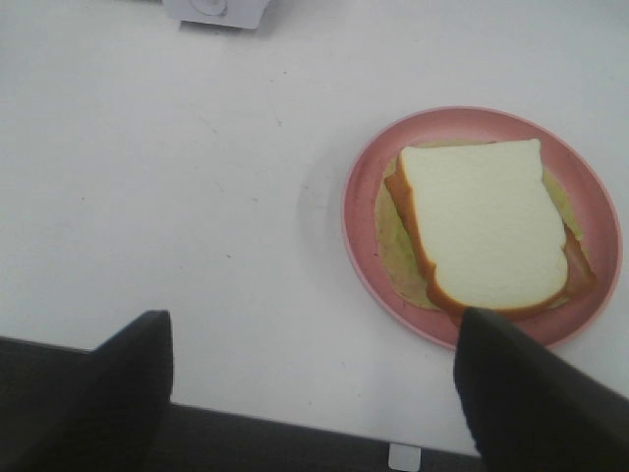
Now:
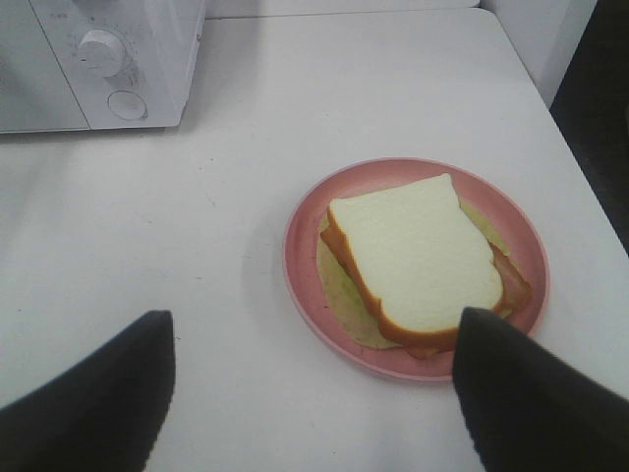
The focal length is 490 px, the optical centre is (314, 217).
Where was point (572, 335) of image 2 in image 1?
[625, 334]
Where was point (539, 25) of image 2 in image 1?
out of view
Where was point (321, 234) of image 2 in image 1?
[386, 179]
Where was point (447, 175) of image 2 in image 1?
[537, 141]
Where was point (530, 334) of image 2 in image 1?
[582, 328]
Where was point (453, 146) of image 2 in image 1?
[549, 102]
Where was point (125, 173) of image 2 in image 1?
[196, 73]
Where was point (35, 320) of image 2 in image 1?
[98, 210]
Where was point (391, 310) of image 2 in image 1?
[444, 277]
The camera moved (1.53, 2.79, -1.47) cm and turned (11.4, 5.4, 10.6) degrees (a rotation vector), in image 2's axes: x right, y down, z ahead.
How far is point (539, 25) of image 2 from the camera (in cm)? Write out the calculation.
Match in image 1: out of view, so can't triangulate
Estimated depth ≈ 56.6 cm
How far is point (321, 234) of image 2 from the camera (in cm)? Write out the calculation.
Match in image 1: (386, 179)
Lens distortion: small
With the camera's turn undone = (386, 179) rotated by (-11.4, -5.4, -10.6) degrees = (340, 268)
Shift in y = 268 - 234 = 34 px
Pixels from centre = 268 - 217 = 51 px
Depth = (focal length · move down - pixels from centre · move ahead) / shift = (490 · 2.79 - 51 · (-1.47)) / 34 = (1367.1 - (-74.97)) / 34 = 1442.07 / 34 = 42.4 cm
